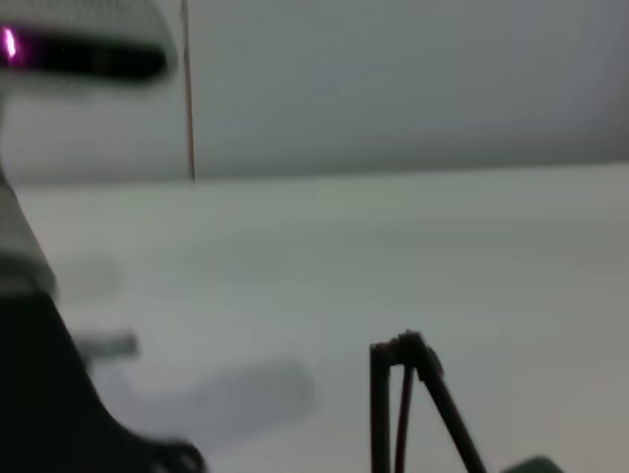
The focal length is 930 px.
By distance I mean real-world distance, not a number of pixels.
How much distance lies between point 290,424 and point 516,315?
6.52 inches

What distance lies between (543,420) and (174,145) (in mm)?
353

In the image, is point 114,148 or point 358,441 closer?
point 358,441

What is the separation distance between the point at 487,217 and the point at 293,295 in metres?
0.179

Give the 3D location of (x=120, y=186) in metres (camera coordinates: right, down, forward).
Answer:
(-0.143, -0.037, 0.684)

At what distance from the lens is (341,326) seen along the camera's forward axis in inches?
20.61

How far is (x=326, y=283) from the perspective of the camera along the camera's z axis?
0.566 meters

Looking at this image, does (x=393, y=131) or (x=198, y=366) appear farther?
(x=393, y=131)

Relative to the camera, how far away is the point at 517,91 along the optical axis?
722mm

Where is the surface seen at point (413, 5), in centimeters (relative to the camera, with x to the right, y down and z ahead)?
(7.2, -16.8, 66.6)

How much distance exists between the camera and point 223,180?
2.300 feet

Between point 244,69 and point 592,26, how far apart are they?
267 mm

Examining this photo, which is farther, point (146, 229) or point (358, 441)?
point (146, 229)

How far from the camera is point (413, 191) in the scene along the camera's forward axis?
0.696m

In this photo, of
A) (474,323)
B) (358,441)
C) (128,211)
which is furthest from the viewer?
(128,211)

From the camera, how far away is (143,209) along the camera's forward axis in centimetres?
64.9

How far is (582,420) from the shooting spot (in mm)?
455

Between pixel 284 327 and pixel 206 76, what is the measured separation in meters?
0.228

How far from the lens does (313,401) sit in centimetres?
46.0

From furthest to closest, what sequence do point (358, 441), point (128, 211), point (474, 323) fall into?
point (128, 211) > point (474, 323) > point (358, 441)

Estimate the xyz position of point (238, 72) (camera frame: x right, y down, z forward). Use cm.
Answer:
(-5.5, -11.8, 66.7)

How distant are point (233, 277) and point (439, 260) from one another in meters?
0.134

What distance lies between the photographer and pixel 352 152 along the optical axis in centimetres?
72.1
